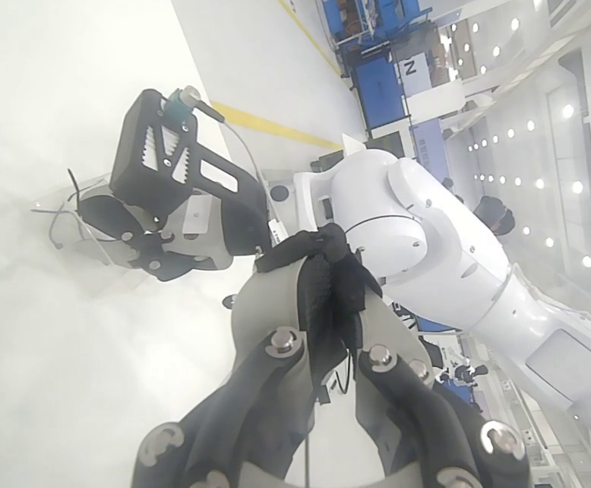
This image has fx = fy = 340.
Q1. Given the surface at (349, 74) and the surface at (17, 62), return the one closer to the camera.
A1. The surface at (17, 62)

Q2. What distance separates the surface at (586, 93) from the camera? Roughly is fine.
A2. 4.41 m

Q3. What is the depth value of the surface at (39, 114)? Roughly is fine.
A3. 0.33 m

Q4. the depth at the surface at (299, 221)? Roughly is fine.
A4. 0.28 m

Q5. What's the depth of the surface at (14, 150) in this frame? Roughly is fine.
A5. 0.30 m

